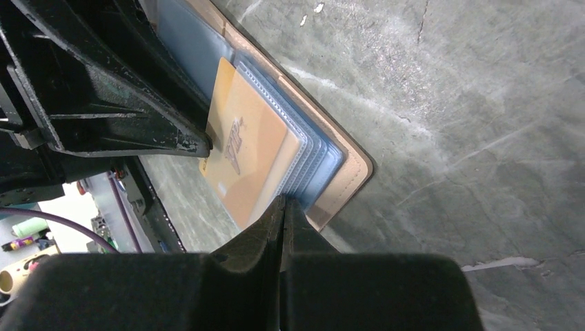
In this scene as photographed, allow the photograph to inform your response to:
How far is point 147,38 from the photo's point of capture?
16.4 centimetres

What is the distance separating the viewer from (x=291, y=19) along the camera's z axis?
122mm

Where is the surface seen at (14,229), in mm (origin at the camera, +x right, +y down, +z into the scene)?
(-2005, 461, 2094)

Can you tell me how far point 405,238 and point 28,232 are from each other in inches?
112.37

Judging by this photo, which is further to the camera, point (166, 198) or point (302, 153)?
point (166, 198)

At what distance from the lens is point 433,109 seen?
94mm

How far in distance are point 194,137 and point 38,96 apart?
77mm

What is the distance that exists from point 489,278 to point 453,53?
74 millimetres

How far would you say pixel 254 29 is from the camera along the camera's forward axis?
14.0cm

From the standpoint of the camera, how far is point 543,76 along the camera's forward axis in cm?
7.3

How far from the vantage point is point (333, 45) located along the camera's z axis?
0.112 metres

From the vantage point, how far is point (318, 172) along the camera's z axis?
0.131 meters

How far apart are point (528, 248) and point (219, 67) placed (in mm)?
144

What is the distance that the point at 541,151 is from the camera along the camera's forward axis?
0.256 feet

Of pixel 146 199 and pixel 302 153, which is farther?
pixel 146 199

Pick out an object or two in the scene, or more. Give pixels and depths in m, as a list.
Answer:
- table [441,158]: 0.098 m

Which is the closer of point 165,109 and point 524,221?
point 524,221

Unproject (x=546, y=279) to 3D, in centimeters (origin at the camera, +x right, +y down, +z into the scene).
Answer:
(7.3, 3.4, 8.7)
